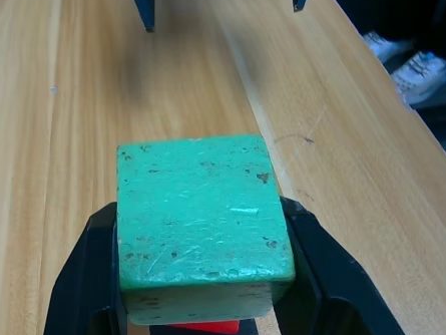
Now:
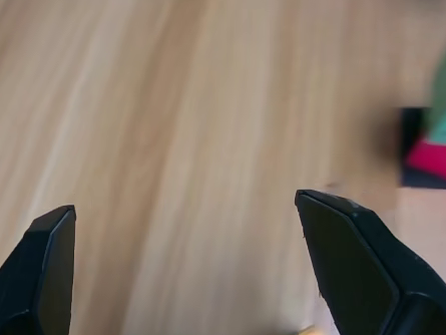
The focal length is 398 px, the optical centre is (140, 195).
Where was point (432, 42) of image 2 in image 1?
hidden
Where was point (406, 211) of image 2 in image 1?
out of view
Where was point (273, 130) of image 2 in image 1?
[13, 307]
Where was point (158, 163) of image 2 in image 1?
out of view
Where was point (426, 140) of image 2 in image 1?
hidden
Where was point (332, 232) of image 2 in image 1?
on the gripper
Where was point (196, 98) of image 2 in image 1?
out of view
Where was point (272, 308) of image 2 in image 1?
out of view
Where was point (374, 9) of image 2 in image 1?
[108, 145]
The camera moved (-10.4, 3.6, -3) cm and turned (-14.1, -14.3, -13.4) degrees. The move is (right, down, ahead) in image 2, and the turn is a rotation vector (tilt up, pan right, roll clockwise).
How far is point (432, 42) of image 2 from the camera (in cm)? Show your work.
Same point in image 1: hidden, so can't triangulate
Depth by eye ~ 25.1 cm
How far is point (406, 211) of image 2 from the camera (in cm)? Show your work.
Same point in image 1: out of view, so can't triangulate
Depth by eye ~ 21.5 cm
